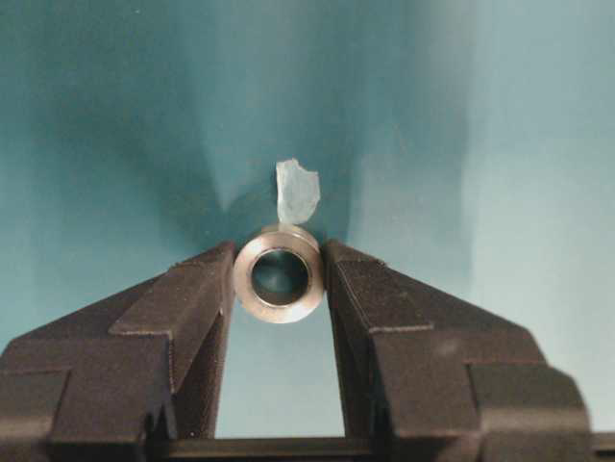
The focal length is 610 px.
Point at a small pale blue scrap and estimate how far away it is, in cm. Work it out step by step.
Position in the image: (296, 191)
Edges: (297, 160), (299, 223)
Apparent size = √((299 - 297)² + (223 - 160)²) = 63 px
Physical size ≈ 1.7 cm
Distance = focal length · physical size / apparent size = 610 · 1.7 / 63 = 16.5 cm
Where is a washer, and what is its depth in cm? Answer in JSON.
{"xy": [280, 274], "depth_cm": 17.8}
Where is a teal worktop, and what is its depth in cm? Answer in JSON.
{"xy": [500, 144], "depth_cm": 16.4}
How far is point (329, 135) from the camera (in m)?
0.163
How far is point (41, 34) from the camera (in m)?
0.156
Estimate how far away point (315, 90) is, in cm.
16.0
